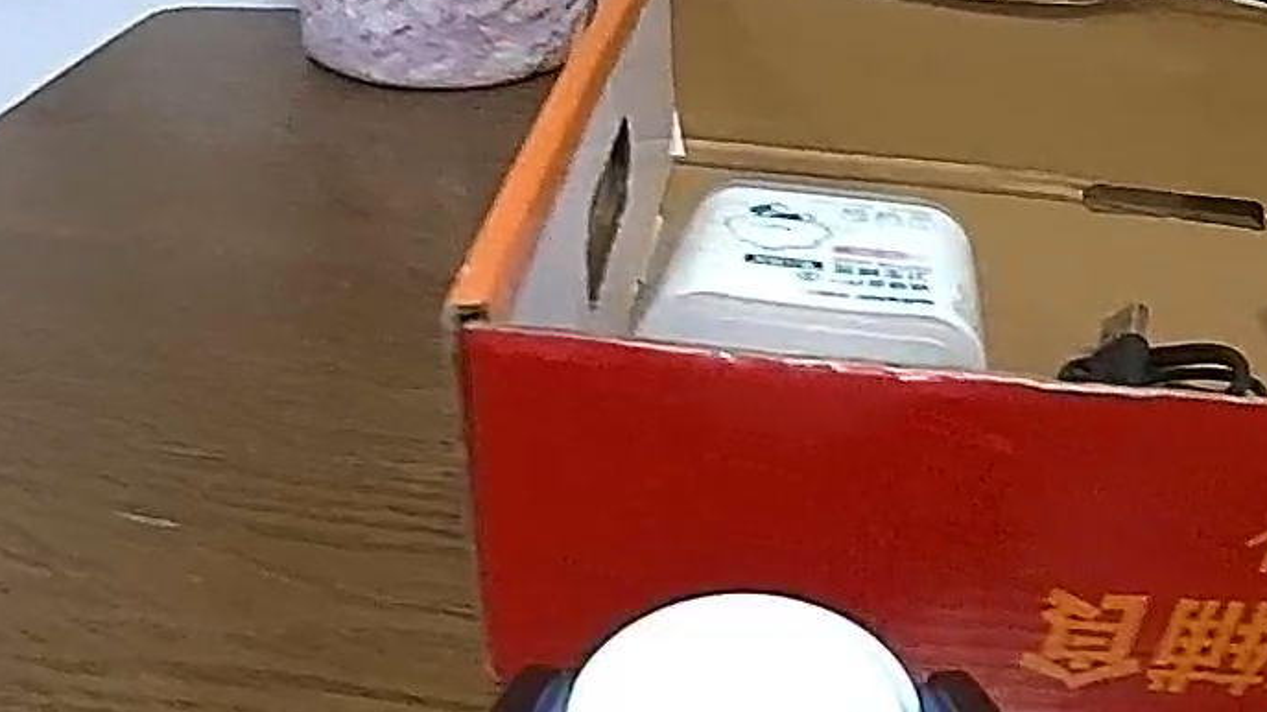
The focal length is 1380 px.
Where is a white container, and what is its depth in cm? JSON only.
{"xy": [782, 270], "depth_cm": 26.4}
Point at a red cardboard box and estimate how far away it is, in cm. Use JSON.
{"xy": [1173, 561], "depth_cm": 20.1}
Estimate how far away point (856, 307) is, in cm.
25.3
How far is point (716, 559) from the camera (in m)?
0.206
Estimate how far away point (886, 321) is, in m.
0.251
